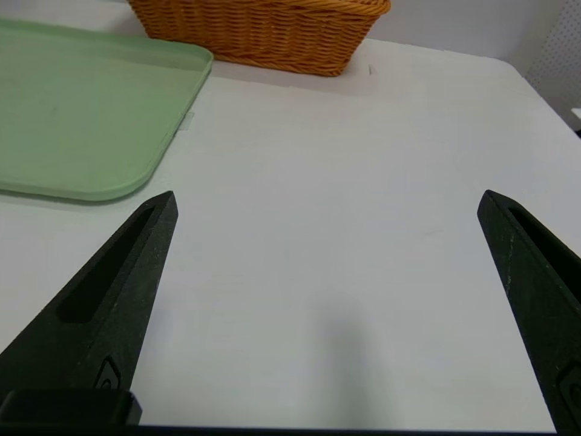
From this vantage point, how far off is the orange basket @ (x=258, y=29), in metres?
0.414 m from the camera.
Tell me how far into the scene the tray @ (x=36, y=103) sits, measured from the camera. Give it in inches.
13.2 in, roughly.
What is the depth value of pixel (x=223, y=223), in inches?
Looks like 9.9 in.
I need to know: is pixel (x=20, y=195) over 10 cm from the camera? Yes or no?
Yes
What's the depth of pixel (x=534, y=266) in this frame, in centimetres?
Around 9.6 cm.
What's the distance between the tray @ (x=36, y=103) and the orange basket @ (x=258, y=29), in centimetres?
Somewhere around 22.3 cm.
